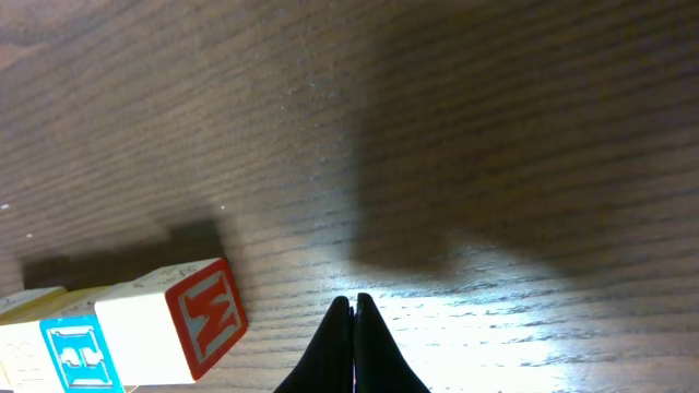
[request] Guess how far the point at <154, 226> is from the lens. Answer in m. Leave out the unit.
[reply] 0.135
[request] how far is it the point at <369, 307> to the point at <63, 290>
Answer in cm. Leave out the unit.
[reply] 14.9
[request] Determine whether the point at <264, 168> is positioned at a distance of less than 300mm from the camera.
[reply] Yes
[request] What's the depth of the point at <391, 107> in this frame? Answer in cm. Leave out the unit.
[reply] 10.0
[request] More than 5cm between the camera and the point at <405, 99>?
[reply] Yes
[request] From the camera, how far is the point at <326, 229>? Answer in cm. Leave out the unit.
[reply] 11.4
